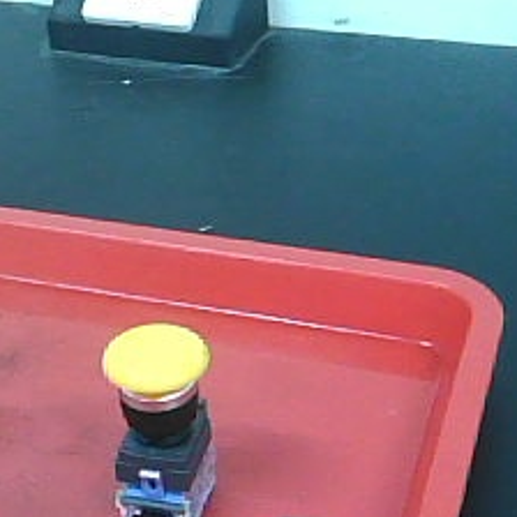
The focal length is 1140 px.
Which vertical line of a 3x3 composition grid lies closer to the red tray at (349, 379): right or left?
Answer: Right.
Cutting the print down the middle and keeping only the right piece, would you still have most of the yellow-capped button at (153, 361)?
Answer: No.
If a grasp were aimed at the exact centre of this view, on which side of the red tray at (349, 379) would the gripper close, right or left?
Answer: Left.
